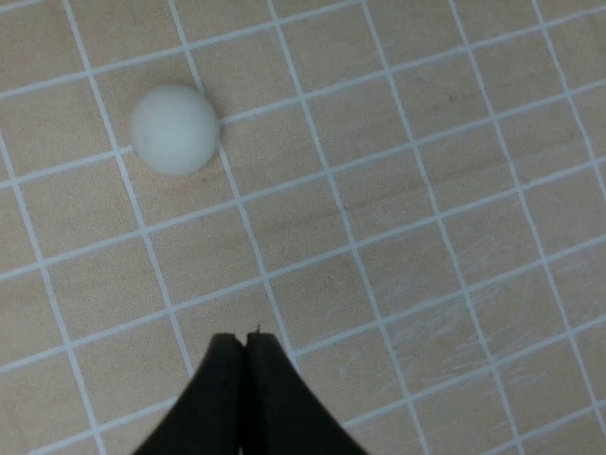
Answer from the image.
Does the white ball stretch wider than 2 inches? Return a boolean.
False
Depth of the white ball from the viewer (inches)? Round it. Tell me briefly.
9 inches.
